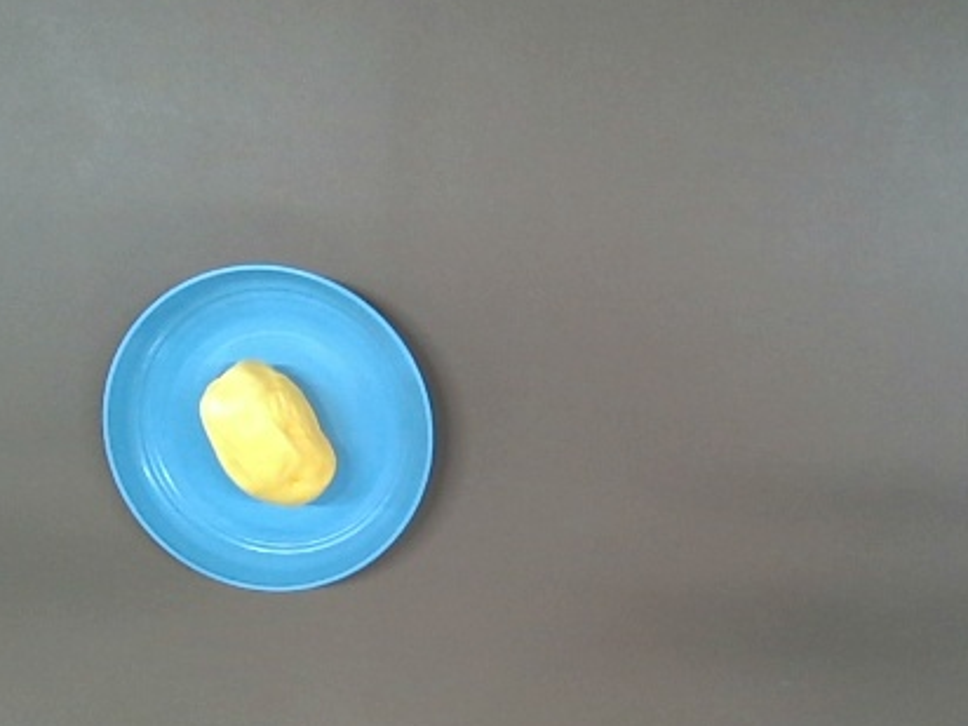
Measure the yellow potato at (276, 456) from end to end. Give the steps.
Actual span ≈ 8.7 cm
Edges: (230, 369), (302, 504)
Apparent span = √((302 - 230)² + (504 - 369)²) = 153 px
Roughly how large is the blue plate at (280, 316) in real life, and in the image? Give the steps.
Actual span ≈ 19.8 cm
Edges: (104, 428), (431, 428)
Apparent span = 431 - 104 = 327 px
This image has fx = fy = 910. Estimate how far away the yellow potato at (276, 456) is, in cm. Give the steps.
Depth = focal length × actual span / apparent span = 910 × 8.7 / 153 = 51.7 cm
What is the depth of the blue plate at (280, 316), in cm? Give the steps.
Depth = focal length × actual span / apparent span = 910 × 19.8 / 327 = 55.1 cm
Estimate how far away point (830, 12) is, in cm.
51.0
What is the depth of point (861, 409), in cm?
55.5
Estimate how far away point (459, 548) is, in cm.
57.9
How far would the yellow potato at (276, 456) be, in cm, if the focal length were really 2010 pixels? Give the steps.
Depth = focal length × actual span / apparent span = 2010 × 8.7 / 153 = 114.3 cm
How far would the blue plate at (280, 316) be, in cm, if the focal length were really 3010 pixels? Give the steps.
Depth = focal length × actual span / apparent span = 3010 × 19.8 / 327 = 182.3 cm
